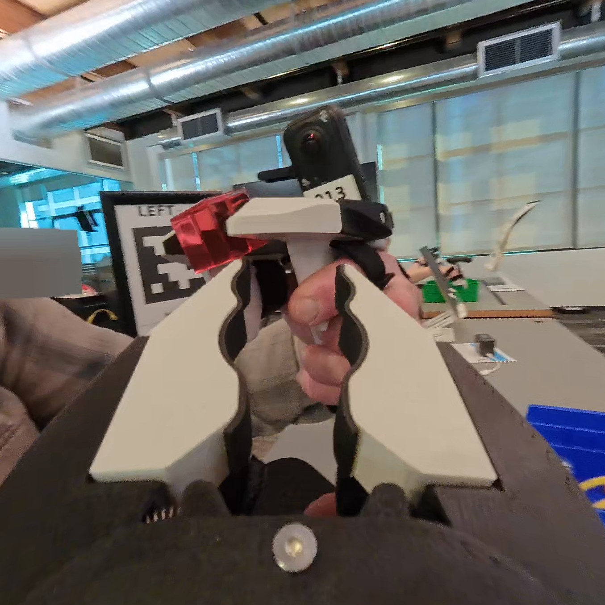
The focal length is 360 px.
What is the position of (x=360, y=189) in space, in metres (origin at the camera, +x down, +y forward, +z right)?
(-0.079, 0.250, 0.039)

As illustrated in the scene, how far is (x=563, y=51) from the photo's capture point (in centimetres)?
356.4

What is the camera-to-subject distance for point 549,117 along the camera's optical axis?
4.332 meters

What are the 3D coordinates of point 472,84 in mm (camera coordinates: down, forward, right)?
(-2453, 4080, 1892)

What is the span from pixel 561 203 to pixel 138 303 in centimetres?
524.9

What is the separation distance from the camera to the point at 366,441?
7.0cm

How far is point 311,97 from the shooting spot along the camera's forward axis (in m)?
4.405

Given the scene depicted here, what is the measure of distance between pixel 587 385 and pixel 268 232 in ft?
3.646

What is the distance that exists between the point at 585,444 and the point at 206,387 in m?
0.598

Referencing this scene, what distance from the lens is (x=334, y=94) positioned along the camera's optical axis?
14.191 feet

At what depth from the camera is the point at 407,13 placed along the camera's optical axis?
2.749 m

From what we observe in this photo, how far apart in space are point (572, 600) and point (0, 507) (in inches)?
3.34

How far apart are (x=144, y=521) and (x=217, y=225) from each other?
10.1 centimetres

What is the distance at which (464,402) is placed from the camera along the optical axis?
3.05 inches

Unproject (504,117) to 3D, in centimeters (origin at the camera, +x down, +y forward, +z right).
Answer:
(-227.3, 446.8, 246.4)

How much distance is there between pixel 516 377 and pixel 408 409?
3.661 ft

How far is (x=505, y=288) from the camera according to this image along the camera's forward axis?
7.397 ft

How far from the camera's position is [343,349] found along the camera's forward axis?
4.37 inches
